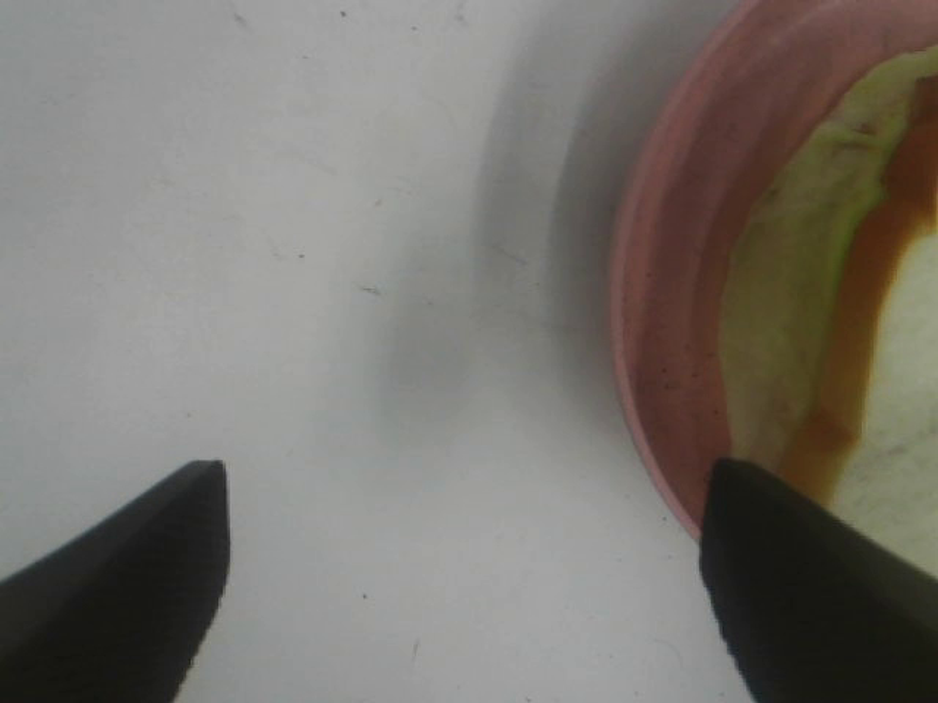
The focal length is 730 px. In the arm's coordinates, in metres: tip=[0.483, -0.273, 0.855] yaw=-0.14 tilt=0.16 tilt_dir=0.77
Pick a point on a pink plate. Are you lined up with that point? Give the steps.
Pink plate: pixel (780, 62)
Spot straight below the gripper: (428, 345)
Gap right in the image ≈ 0.097 m
Gap up in the image ≈ 0.082 m
Image right, in the arm's axes = (cos(yaw), sin(yaw)) = (cos(-0.14), sin(-0.14)) = (0.990, -0.140)
Image up, in the arm's axes = (-sin(yaw), cos(yaw)) = (0.140, 0.990)
Move = gap right × image right + gap up × image up = 0.097 × (0.990, -0.140) + 0.082 × (0.140, 0.990) = (0.108, 0.068) m
Target = tip + move = (0.483, -0.273) + (0.108, 0.068) = (0.591, -0.205) m
Length of the move = √(0.108² + 0.068²) = 0.128 m
Lined up (within 0.02 m)? 0.128 ≥ 0.02, so no
